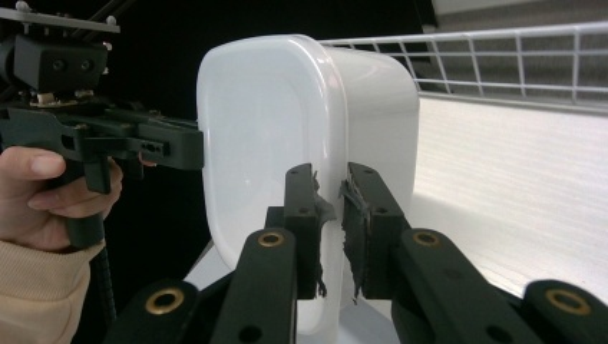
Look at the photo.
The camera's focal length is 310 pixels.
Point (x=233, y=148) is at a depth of 183 mm.
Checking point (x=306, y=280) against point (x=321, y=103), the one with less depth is point (x=306, y=280).
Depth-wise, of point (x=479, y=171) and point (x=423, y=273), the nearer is point (x=423, y=273).
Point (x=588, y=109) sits 368 mm from the camera.
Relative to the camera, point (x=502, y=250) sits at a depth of 322 mm.
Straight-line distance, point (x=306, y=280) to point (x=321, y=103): 58 mm.
